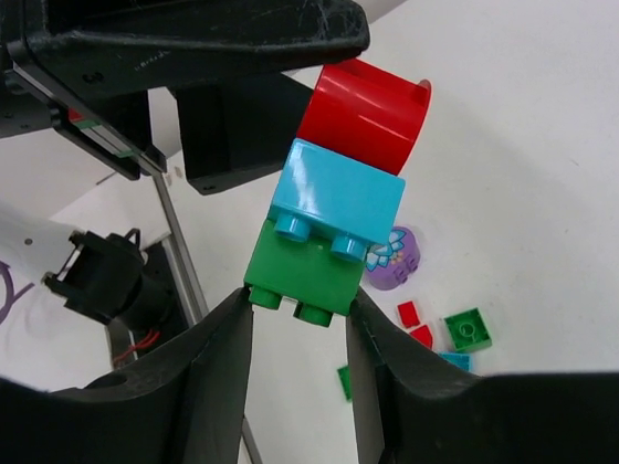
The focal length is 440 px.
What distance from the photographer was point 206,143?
0.623 ft

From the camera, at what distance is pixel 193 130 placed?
19.2 centimetres

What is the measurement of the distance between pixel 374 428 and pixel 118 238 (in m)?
0.440

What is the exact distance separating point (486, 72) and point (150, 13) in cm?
52.9

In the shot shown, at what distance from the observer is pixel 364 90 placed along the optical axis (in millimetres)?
119

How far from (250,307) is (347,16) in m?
0.087

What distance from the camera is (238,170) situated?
186 mm

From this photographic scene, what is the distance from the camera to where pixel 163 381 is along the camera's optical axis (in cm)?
7.2

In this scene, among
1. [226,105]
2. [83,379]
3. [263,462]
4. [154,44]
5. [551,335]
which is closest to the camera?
[154,44]

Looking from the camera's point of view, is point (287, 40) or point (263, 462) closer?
point (287, 40)

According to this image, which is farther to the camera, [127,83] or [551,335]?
[551,335]

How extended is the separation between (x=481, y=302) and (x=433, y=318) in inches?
1.84

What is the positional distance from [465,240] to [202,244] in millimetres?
331

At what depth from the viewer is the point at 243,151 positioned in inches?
7.32

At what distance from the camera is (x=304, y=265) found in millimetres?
124

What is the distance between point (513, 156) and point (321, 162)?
42.5 cm

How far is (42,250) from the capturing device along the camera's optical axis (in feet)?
1.371

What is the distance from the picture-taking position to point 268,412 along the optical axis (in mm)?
432

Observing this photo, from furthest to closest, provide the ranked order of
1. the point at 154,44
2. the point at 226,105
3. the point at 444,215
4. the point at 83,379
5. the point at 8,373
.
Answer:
the point at 8,373 > the point at 83,379 > the point at 444,215 > the point at 226,105 > the point at 154,44

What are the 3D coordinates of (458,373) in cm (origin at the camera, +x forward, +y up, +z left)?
(7.5, -2.5, -2.6)

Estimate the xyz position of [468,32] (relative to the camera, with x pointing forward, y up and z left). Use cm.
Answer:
(59.8, 27.5, -21.8)

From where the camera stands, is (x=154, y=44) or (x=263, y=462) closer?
(x=154, y=44)

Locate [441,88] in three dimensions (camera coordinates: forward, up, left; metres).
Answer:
(0.562, 0.185, -0.171)
